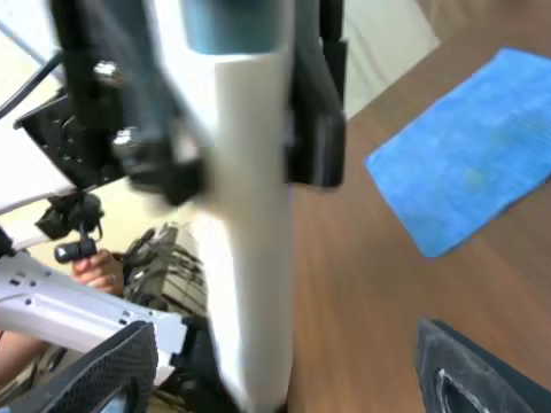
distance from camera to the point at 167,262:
110.5 cm
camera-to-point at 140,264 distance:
110.8 cm
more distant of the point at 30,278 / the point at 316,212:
The point at 316,212
